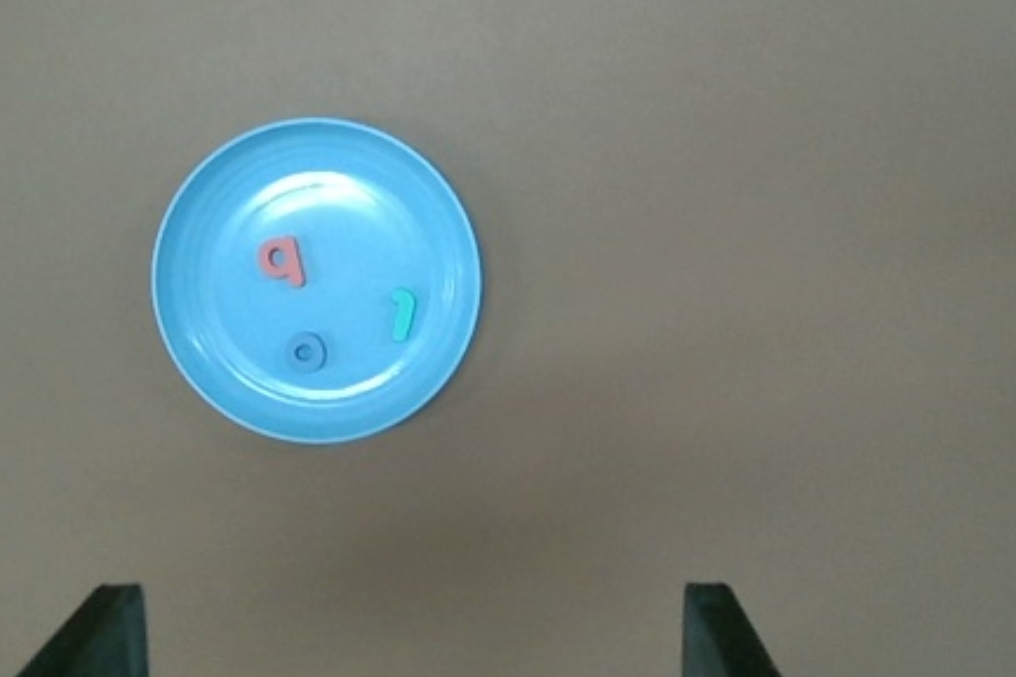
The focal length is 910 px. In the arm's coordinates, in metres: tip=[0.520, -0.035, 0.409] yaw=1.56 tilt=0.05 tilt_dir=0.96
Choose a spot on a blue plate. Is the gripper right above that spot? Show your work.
Blue plate: pixel (222, 332)
Where the gripper would land: (434, 286)
Gap right in the image: about -0.133 m
Gap up in the image: about -0.025 m
Image right, in the arm's axes = (cos(yaw), sin(yaw)) = (cos(1.56), sin(1.56)) = (0.011, 1.000)
Image up, in the arm's axes = (-sin(yaw), cos(yaw)) = (-1.000, 0.011)
Move = gap right * image right + gap up * image up = -0.133 * (0.011, 1.000) + (-0.025) * (-1.000, 0.011) = (0.024, -0.133) m
New position = tip + move = (0.520, -0.035) + (0.024, -0.133) = (0.544, -0.168) m
Length of the move = sqrt(0.024^2 + (-0.133)^2) = 0.135 m
Lined up (within 0.02 m)? 0.135 >= 0.02, so no
